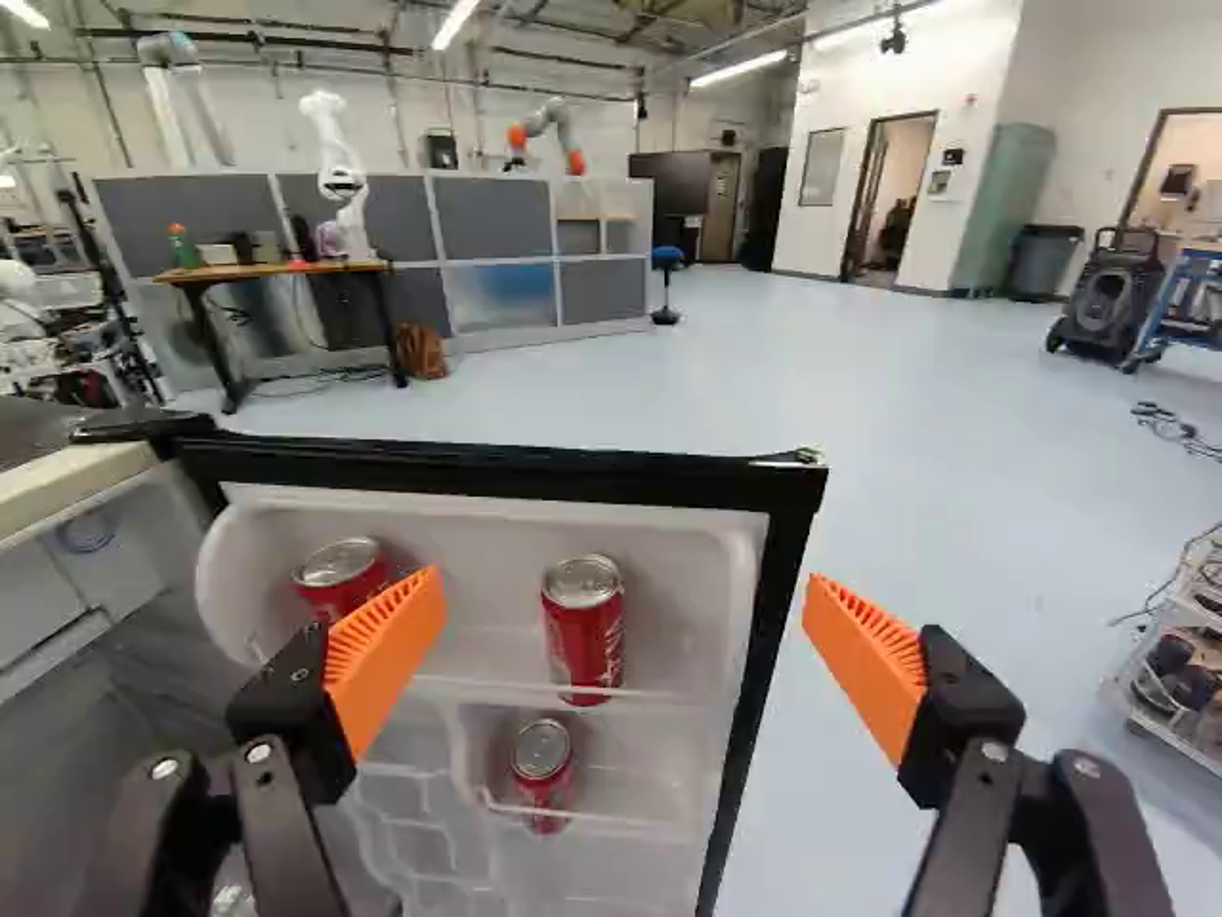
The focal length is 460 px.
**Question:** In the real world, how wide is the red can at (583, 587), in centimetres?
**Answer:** 5.3 centimetres

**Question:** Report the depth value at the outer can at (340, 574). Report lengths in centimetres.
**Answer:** 31.6 centimetres

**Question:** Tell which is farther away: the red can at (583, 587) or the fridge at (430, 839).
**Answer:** The fridge

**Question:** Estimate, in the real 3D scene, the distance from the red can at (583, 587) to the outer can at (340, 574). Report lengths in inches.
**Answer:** 6.6 inches

